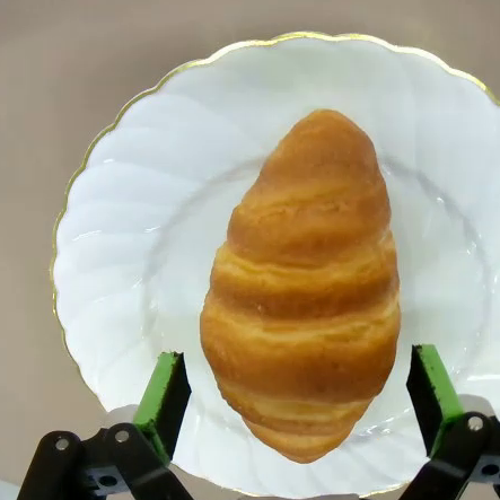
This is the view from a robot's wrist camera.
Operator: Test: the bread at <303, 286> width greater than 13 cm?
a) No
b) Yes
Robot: a
